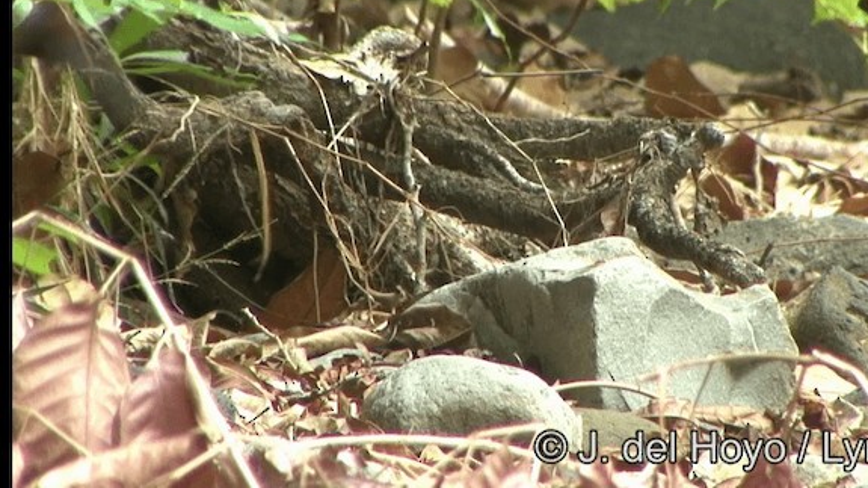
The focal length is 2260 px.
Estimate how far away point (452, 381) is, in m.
1.390
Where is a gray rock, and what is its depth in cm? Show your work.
Pixel: (625, 325)
Edge pixels: (423, 298), (797, 352)
Span in the image = √((797 - 423)² + (352 - 298)²) = 378 px
True span ≈ 25.6 cm
Distance = focal length · true span / span in the image = 2260 · 25.6 / 378 = 153.1 cm
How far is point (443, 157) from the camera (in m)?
1.655
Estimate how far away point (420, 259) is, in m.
1.615
